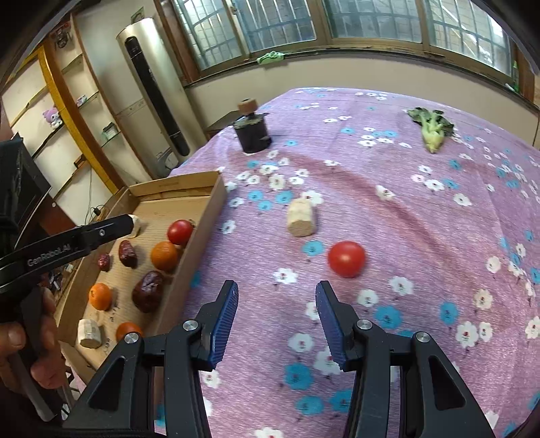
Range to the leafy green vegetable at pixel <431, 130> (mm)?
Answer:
I'd say 240 mm.
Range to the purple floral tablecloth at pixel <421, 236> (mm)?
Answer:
I'd say 161 mm.
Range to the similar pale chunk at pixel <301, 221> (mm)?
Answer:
I'd say 188 mm.
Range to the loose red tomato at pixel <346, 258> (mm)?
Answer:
I'd say 155 mm.
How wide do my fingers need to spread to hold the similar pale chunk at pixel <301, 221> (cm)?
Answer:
I'd say 2.8 cm.
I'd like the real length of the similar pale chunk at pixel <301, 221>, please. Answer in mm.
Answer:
Around 39 mm, longest side.
